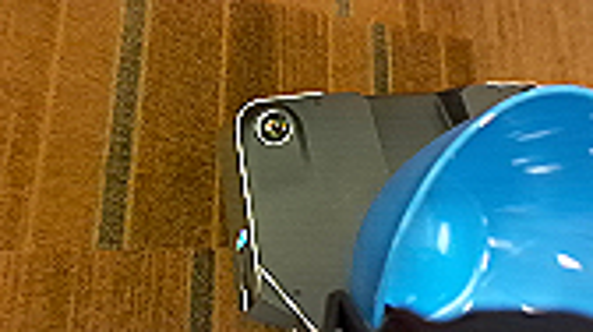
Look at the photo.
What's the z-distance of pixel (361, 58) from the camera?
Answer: About 90.4 cm.
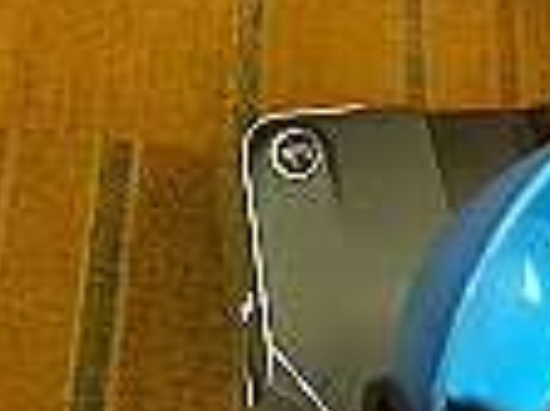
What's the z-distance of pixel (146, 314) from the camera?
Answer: About 72.5 cm.
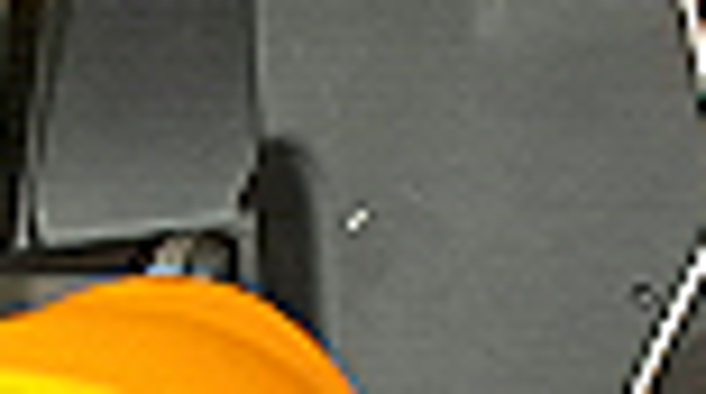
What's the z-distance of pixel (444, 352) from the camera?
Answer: About 42.0 cm.
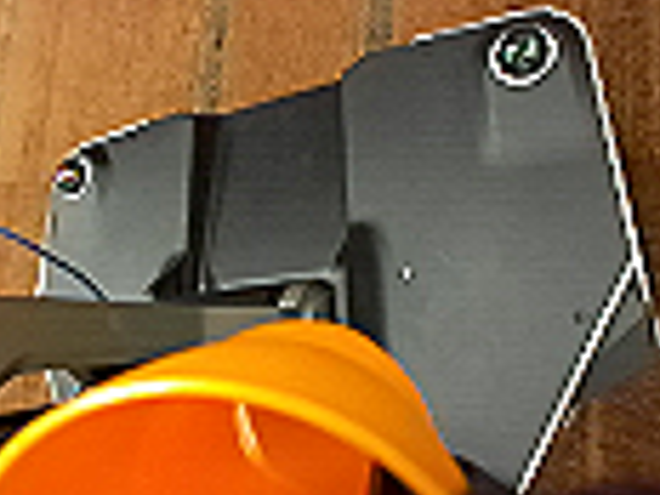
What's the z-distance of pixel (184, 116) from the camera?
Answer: About 61.1 cm.
